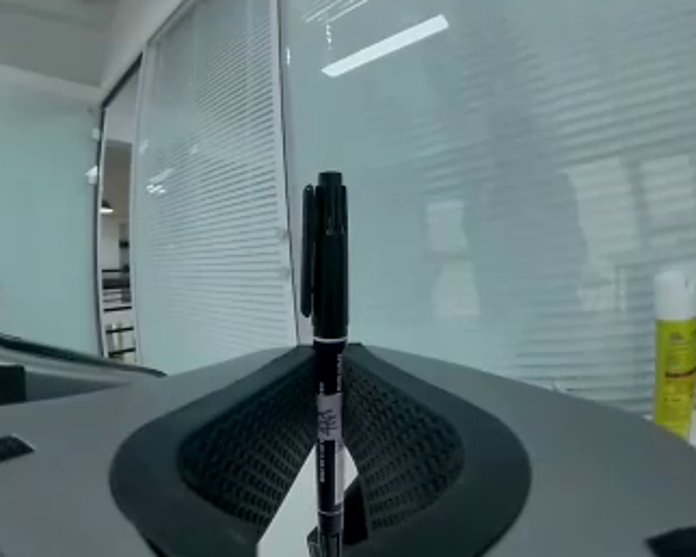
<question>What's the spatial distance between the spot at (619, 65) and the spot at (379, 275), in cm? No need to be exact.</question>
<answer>58 cm.</answer>
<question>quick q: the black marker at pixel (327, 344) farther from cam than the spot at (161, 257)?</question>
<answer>No.</answer>
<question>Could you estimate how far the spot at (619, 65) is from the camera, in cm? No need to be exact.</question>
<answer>35 cm.</answer>
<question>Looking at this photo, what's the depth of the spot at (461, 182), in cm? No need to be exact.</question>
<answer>55 cm.</answer>
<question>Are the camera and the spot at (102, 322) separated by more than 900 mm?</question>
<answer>Yes.</answer>
